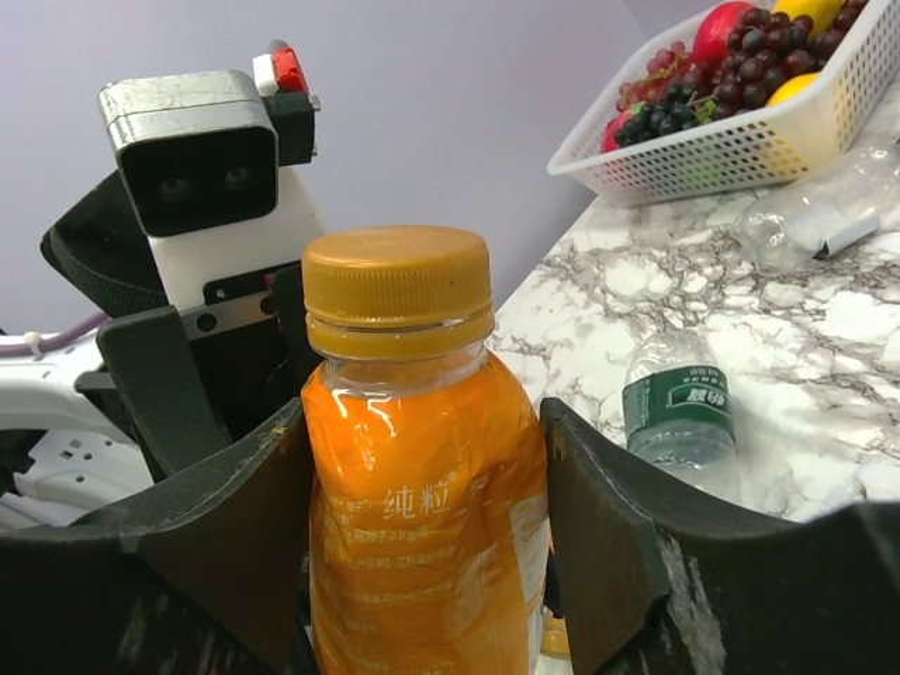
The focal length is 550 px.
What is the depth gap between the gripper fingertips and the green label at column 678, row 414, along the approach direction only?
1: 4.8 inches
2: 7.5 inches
1
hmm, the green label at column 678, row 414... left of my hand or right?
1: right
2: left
1
